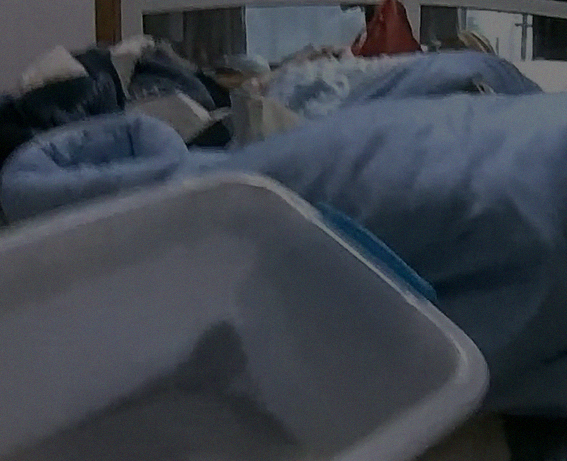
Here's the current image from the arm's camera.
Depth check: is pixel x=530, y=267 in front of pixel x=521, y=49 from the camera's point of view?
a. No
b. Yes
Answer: b. Yes
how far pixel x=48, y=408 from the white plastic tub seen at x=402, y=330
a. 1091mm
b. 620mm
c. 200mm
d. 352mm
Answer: c. 200mm
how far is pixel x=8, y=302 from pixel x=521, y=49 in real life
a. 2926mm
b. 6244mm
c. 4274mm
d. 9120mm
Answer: a. 2926mm
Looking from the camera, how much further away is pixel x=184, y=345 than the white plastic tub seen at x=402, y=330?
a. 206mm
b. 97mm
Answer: b. 97mm
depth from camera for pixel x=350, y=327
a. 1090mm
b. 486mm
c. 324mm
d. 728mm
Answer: c. 324mm
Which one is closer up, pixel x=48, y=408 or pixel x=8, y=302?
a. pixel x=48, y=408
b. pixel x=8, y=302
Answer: b. pixel x=8, y=302
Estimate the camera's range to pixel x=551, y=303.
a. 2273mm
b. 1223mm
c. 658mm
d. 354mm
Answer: d. 354mm
